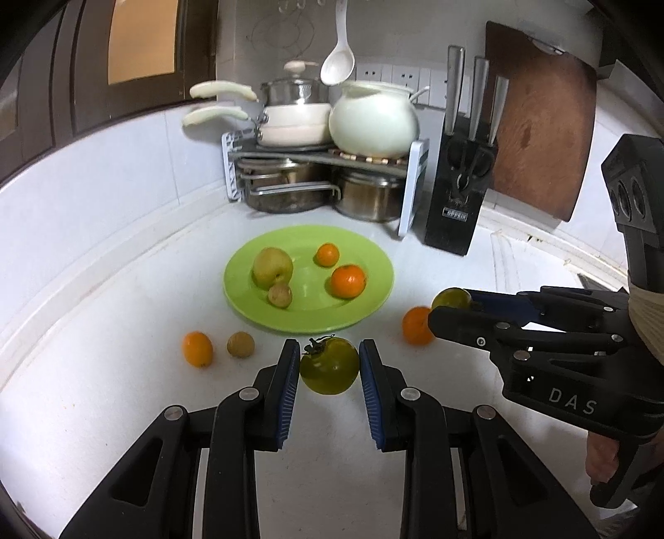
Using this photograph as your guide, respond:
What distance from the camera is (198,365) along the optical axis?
213 mm

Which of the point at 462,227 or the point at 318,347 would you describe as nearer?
the point at 318,347

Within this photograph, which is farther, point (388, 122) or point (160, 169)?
point (160, 169)

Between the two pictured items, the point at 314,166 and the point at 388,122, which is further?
the point at 314,166

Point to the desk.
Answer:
(104, 373)

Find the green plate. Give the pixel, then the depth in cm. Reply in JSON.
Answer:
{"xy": [245, 307], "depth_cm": 26.8}

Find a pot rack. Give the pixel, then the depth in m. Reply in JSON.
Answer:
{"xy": [409, 195], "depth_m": 0.358}

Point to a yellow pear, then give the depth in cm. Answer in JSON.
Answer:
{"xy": [273, 268], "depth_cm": 28.7}

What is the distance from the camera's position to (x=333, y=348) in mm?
116

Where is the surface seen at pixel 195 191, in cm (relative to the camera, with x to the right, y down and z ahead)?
(-28.5, -19.2, 46.7)

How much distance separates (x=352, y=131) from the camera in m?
0.341

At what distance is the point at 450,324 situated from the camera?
4.83 inches

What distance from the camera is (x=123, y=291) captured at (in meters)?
0.302

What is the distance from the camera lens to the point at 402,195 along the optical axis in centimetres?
44.8

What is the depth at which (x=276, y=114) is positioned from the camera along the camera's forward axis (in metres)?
0.395

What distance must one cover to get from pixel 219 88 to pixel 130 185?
23.5 centimetres

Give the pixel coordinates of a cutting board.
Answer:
(544,137)

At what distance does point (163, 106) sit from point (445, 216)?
592mm

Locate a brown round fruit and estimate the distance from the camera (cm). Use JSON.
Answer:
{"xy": [241, 344], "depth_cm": 22.9}

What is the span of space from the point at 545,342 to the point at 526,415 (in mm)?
193

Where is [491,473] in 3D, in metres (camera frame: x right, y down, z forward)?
(0.041, 0.048, 0.040)

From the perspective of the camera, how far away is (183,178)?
0.427m

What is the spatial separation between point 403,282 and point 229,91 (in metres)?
0.448
